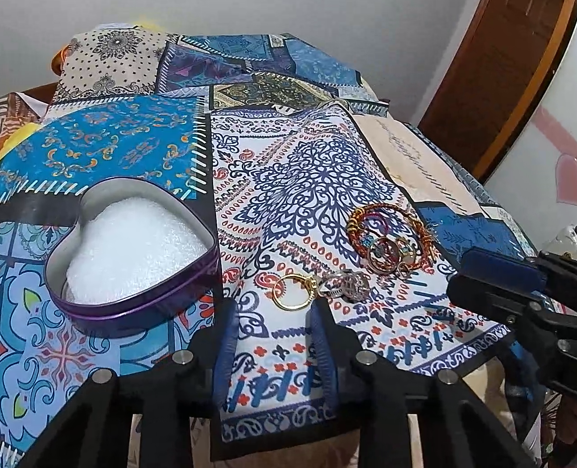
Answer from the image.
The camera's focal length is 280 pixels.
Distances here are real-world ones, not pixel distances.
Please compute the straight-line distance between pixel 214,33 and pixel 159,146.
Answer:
50.9 in
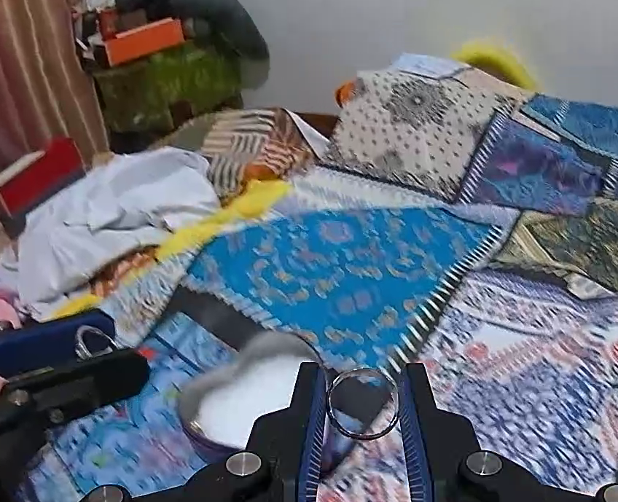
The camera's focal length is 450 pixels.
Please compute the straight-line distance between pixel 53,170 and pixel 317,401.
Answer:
49.4 in
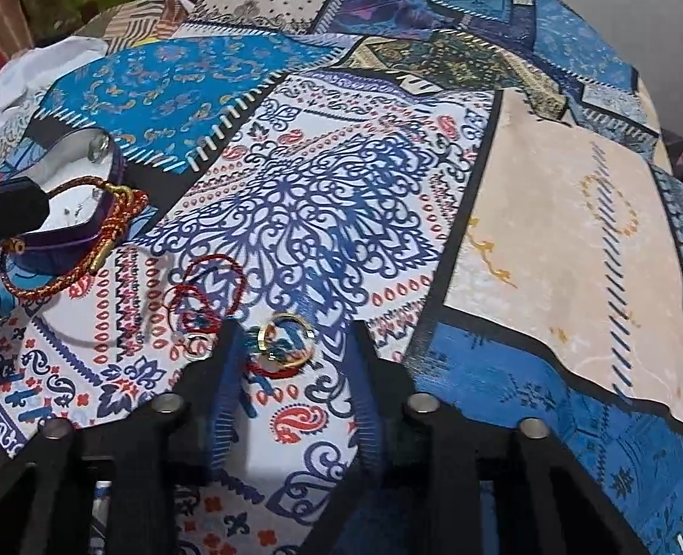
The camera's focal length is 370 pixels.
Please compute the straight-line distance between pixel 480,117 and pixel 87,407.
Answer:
9.5 in
